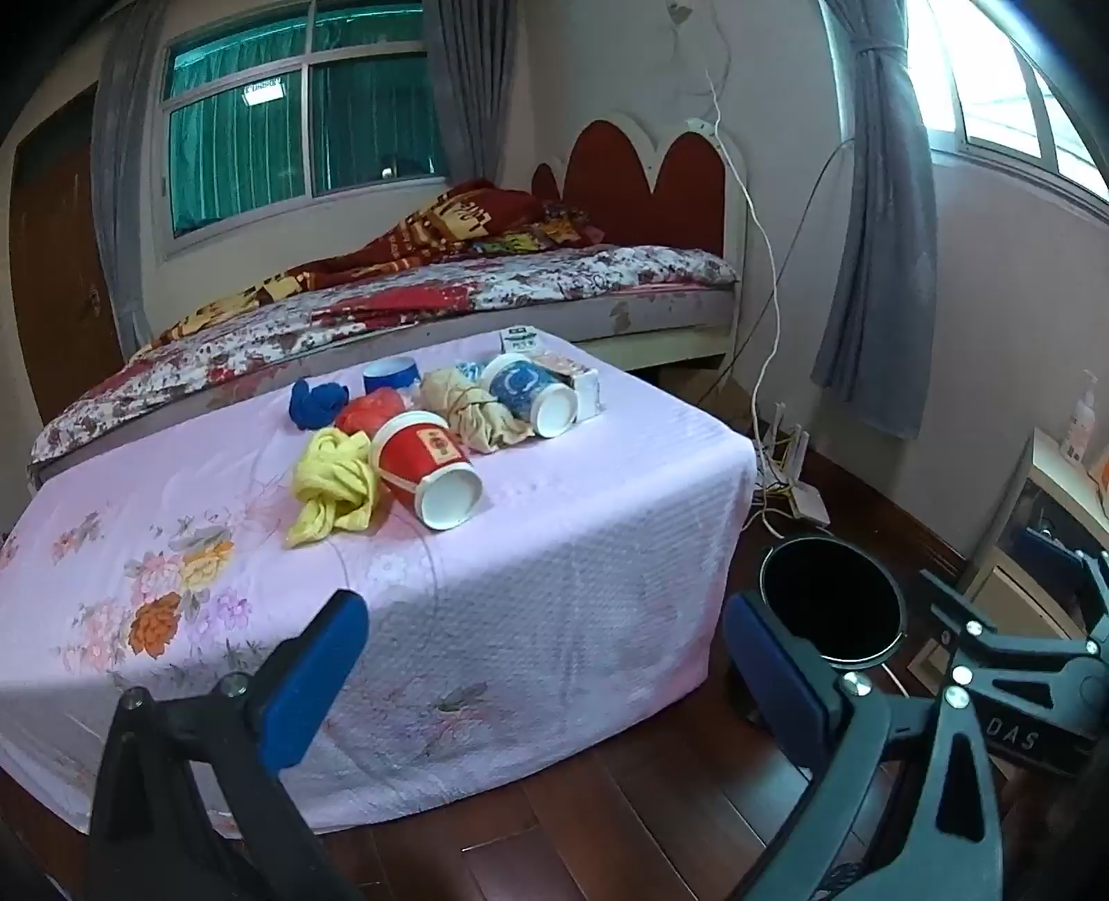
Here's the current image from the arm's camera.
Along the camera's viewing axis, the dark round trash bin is 553mm out.
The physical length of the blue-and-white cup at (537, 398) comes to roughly 105mm.
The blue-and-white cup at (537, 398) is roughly 54mm across.
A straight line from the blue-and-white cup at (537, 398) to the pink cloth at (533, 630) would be 207mm long.
